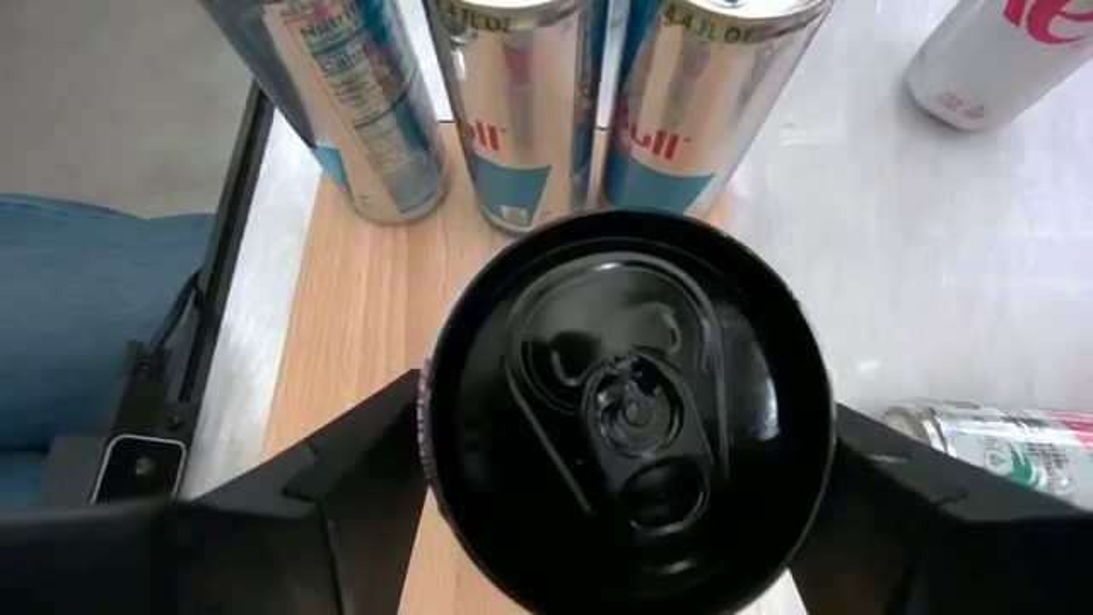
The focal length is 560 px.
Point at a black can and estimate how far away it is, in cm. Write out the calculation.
Pixel: (627, 409)
Opposite edges: (419, 411), (832, 411)
Apparent span = 832 - 419 = 413 px
True span ≈ 6.1 cm
Distance from the camera = focal length × true span / apparent span = 560 × 6.1 / 413 = 8.3 cm
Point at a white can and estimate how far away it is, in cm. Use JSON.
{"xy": [1003, 50], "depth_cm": 27.1}
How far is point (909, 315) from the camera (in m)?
0.288
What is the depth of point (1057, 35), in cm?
25.2
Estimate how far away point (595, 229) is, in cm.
8.9
